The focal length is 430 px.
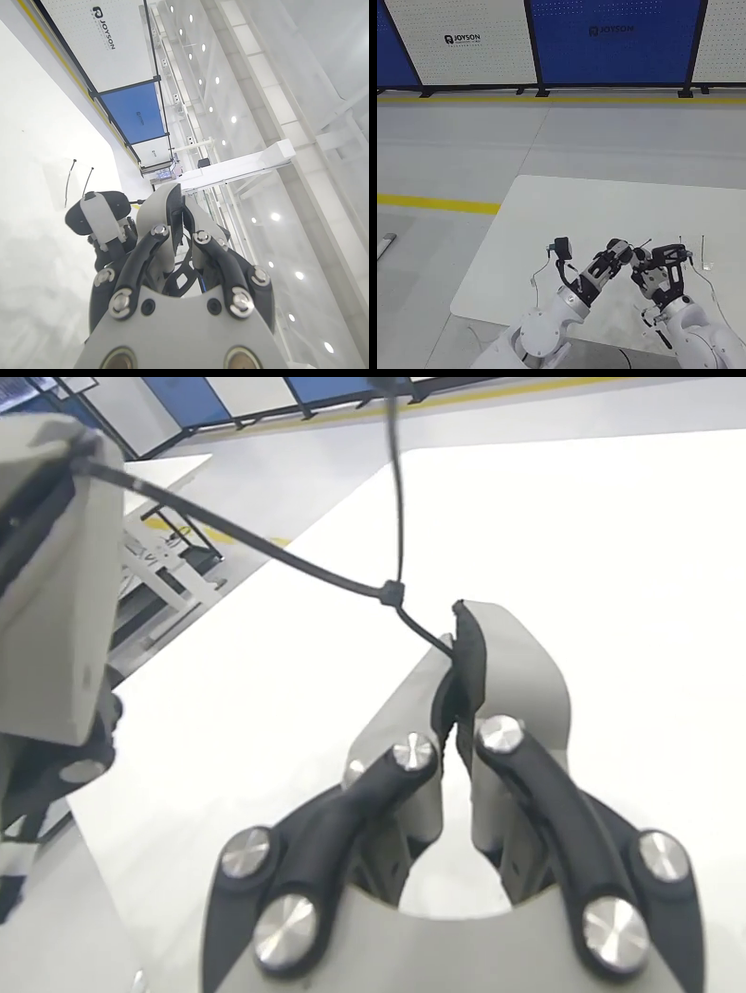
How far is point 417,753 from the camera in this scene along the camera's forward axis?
0.082 meters

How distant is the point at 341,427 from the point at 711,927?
3.111 meters

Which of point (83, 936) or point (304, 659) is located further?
point (83, 936)

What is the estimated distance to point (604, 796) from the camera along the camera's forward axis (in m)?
0.208

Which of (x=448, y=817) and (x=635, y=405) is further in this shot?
(x=635, y=405)

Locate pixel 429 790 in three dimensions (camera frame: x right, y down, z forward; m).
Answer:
(0.011, 0.019, 0.081)

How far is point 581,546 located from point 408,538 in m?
0.190

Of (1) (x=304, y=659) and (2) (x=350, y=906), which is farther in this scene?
(1) (x=304, y=659)

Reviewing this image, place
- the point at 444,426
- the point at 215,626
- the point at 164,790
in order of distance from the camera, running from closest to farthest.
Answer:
the point at 164,790, the point at 215,626, the point at 444,426

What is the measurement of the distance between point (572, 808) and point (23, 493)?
0.312 ft

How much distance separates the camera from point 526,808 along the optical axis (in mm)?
75

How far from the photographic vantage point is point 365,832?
0.078 meters

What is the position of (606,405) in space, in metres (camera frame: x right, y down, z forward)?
(0.935, -1.148, 1.419)

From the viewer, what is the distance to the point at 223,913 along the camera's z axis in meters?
0.075

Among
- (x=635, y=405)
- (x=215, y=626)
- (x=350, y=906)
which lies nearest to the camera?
(x=350, y=906)

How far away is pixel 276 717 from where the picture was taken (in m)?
0.385

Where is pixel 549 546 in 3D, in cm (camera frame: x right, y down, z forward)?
(15.1, -11.9, 33.0)

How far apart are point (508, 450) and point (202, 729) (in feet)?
1.384

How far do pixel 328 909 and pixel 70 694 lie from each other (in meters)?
0.058

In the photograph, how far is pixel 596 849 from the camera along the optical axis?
0.203 feet

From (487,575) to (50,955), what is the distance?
1.511 metres

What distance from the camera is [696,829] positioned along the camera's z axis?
17.5cm

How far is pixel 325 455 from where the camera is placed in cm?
252.3
